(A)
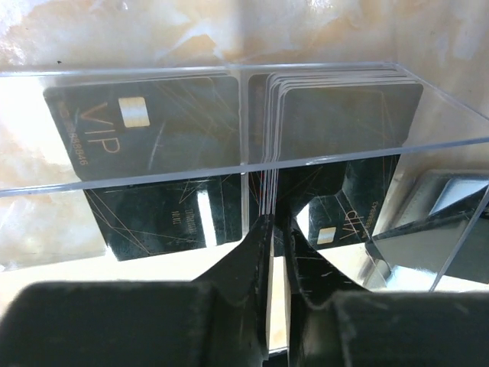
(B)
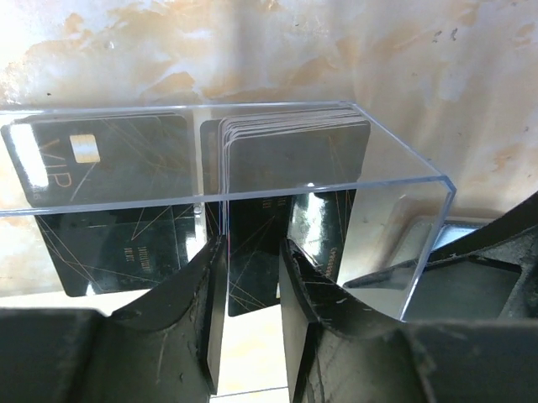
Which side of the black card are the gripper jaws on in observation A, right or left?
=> right
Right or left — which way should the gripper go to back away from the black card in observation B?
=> right
